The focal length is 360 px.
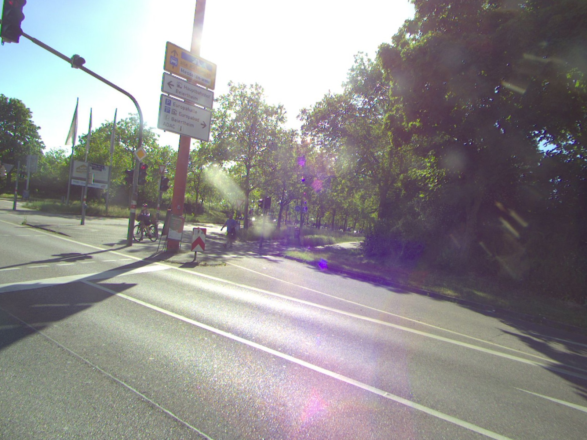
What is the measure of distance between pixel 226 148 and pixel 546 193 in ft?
84.6

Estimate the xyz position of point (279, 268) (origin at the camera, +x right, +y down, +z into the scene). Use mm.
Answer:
(-529, 1714, 13301)

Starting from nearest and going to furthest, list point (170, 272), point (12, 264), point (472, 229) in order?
point (12, 264) → point (170, 272) → point (472, 229)

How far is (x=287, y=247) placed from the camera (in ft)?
78.5

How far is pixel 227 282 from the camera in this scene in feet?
29.3

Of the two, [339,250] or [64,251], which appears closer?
[64,251]

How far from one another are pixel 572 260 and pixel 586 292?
1.17 metres

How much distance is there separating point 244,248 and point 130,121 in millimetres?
26860

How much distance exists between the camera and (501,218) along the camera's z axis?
53.3 ft

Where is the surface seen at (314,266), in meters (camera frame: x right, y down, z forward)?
(0.90, 1.92, 15.53)

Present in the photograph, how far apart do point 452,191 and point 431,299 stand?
3.88 m

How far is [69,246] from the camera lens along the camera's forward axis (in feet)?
39.5

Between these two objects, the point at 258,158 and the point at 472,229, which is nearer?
the point at 472,229

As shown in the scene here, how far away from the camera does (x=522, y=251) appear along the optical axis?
12.7 metres

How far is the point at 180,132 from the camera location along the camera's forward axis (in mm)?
13196

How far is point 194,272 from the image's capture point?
983 centimetres

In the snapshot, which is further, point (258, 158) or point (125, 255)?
point (258, 158)

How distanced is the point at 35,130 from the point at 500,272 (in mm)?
69463

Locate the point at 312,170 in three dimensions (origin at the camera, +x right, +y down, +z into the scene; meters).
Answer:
(1.62, -4.06, 30.99)

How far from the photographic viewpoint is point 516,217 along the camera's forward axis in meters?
16.1

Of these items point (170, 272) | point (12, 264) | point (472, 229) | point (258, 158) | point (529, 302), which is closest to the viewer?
point (12, 264)

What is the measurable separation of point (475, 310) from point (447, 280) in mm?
3340

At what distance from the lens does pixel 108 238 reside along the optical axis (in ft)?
52.4
